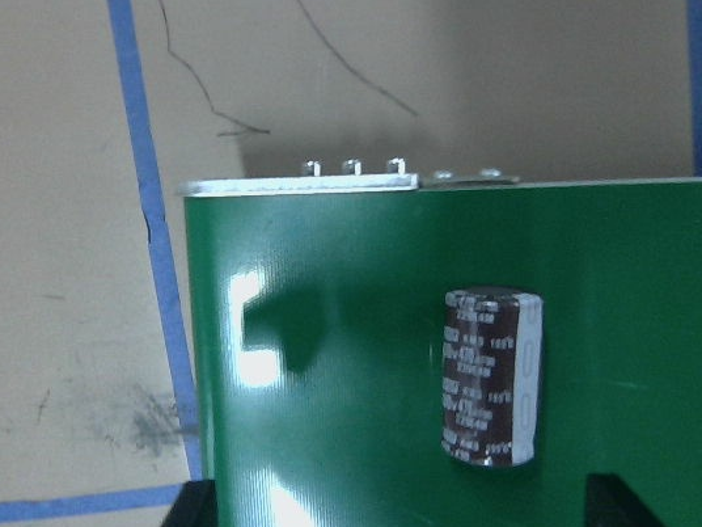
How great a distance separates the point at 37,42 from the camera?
0.874 feet

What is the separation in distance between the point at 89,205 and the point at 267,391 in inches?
5.16

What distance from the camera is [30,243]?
278 millimetres

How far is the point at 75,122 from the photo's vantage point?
271mm

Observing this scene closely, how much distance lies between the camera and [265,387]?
0.211 metres

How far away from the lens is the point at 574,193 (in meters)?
0.201

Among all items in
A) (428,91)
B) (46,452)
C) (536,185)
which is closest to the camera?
(536,185)

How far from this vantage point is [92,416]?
28.9 centimetres

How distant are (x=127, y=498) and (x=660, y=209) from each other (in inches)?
10.50

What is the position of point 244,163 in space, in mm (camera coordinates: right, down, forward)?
(-48, -45, 271)

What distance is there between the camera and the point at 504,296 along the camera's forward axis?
0.198m

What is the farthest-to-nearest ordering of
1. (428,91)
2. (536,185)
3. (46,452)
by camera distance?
(46,452)
(428,91)
(536,185)

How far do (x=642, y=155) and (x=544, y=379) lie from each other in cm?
12.0

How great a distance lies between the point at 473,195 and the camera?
201 millimetres

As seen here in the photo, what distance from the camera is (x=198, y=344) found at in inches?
8.34

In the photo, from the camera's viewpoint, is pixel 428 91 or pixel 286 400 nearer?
pixel 286 400

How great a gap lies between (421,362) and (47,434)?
19.5 centimetres

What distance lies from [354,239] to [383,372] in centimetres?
4.8

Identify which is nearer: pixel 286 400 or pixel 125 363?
pixel 286 400

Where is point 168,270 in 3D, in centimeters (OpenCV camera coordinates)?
(-8.4, 0.3, 27.8)

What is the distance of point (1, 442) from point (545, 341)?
0.257 metres

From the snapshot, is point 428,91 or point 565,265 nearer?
point 565,265

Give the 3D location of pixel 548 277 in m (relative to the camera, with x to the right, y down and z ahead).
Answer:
(0.067, 0.005, 0.205)
